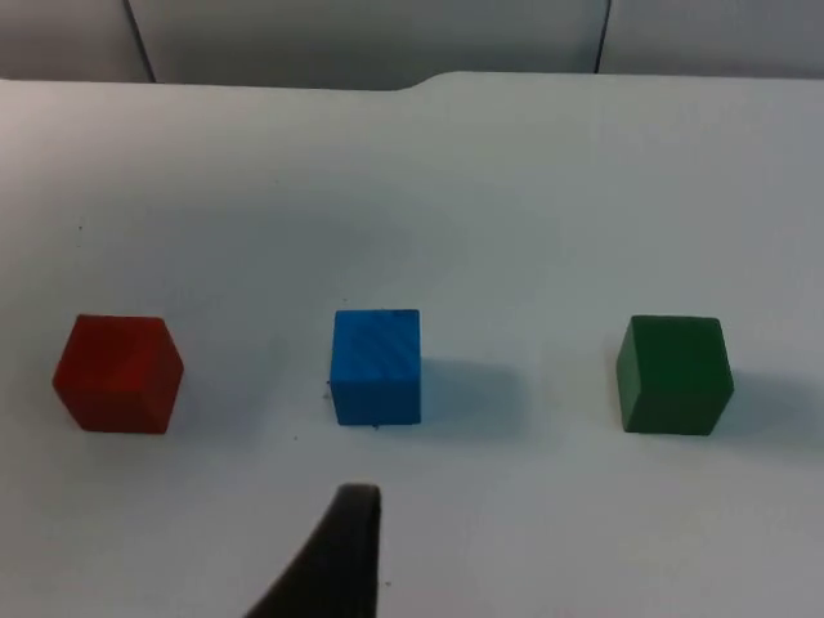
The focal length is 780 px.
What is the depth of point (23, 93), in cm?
67.2
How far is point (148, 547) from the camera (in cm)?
42.3
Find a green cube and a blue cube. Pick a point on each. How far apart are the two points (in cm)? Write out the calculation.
Green cube: pixel (672, 374), depth ≈ 42.3 cm
Blue cube: pixel (376, 367), depth ≈ 42.8 cm
Gap in the image plane ≈ 15.9 cm
Depth gap = 42.8 - 42.3 = 0.5 cm
Straight-line distance = √(gap in the image plane² + depth gap²) = √(15.9² + 0.5²) = 15.9 cm
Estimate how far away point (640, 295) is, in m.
0.519
